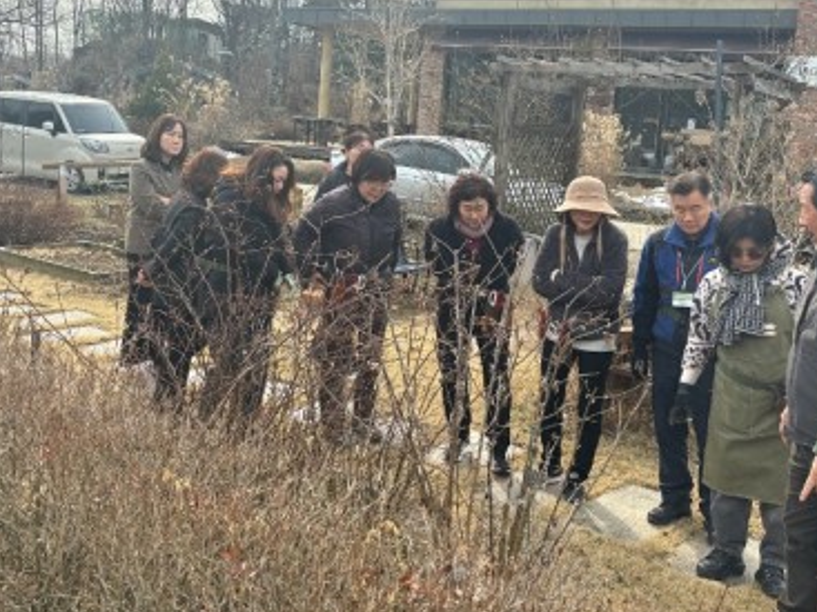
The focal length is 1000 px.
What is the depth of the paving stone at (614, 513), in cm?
444.5
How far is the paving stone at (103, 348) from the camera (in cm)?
666.6
